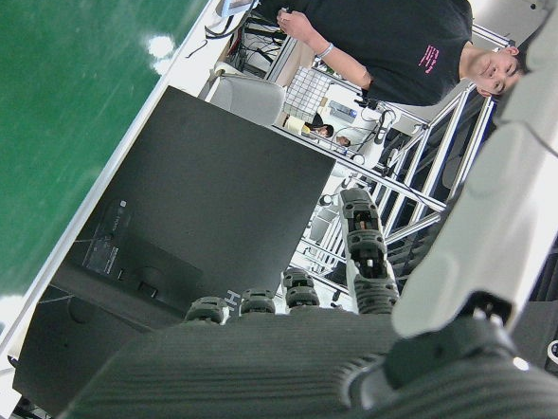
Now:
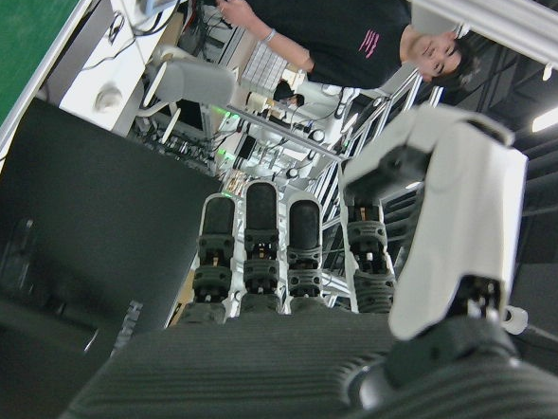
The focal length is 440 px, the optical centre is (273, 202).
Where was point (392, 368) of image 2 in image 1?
on the gripper
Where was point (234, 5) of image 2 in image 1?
[295, 17]
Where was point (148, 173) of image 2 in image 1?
[256, 150]
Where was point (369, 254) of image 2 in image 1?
moved
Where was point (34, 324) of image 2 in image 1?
[132, 307]
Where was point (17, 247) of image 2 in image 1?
[107, 230]
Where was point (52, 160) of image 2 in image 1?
[152, 137]
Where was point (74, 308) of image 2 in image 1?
[165, 296]
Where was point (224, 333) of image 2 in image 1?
on the gripper
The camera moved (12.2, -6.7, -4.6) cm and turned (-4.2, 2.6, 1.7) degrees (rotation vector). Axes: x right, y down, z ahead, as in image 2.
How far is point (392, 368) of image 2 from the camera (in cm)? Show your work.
Same point in image 1: it moves with the camera, so can't triangulate
Depth by eye ≈ 9.8 cm
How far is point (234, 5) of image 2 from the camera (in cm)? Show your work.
Same point in image 1: (295, 17)
Lens distortion: small
Without the rotation = (295, 17) rotated by (4.2, -2.6, -1.7) degrees = (269, -22)
Shift in x = 269 - 234 = 35 px
Pixels from centre = 269 - 273 = -4 px
Depth = (focal length × move right - pixels from centre × move ahead) / shift = (440 × 12.2 - (-4) × (-4.6)) / 35 = (5368 - 18.4) / 35 = 5349.6 / 35 = 152.8 cm
